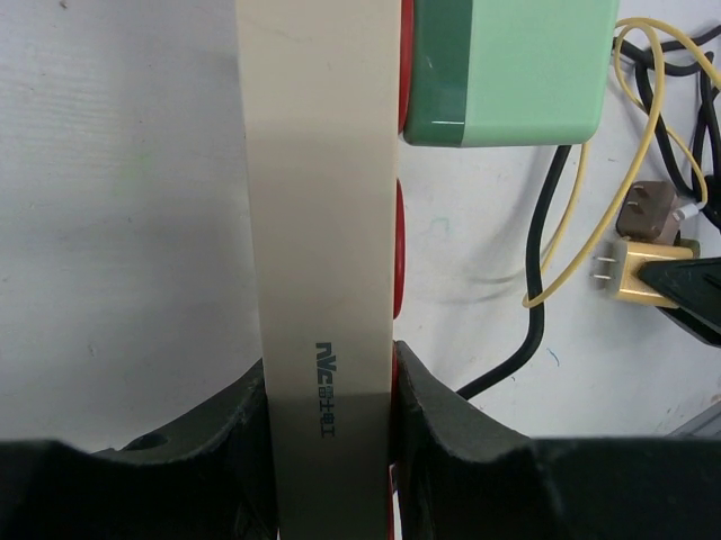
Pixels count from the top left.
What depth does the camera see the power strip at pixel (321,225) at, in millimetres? 84 mm.
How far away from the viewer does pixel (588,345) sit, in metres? 0.334 m.
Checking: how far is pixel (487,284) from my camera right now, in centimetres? 25.1 cm.
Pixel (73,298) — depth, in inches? 5.4 in.
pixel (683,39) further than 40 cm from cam No.
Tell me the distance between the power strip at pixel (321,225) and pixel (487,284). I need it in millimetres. 184 mm.
